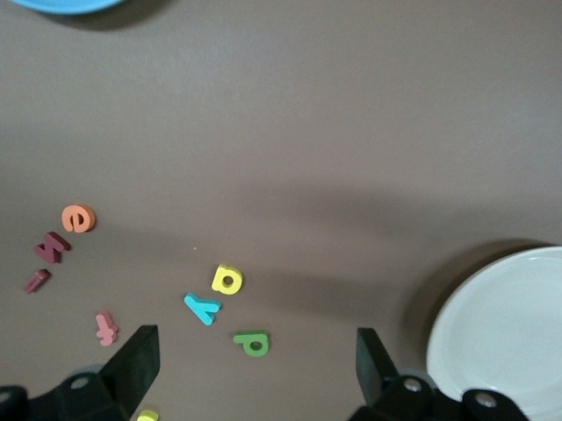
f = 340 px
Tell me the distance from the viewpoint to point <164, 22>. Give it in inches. 10.6 inches.
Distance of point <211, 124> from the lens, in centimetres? 28.6 centimetres.
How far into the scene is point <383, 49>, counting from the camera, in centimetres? 26.8 centimetres.
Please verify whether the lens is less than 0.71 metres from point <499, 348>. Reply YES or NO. YES.
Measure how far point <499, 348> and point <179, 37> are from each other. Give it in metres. 0.395 metres.
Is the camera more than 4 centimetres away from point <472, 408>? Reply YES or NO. YES.
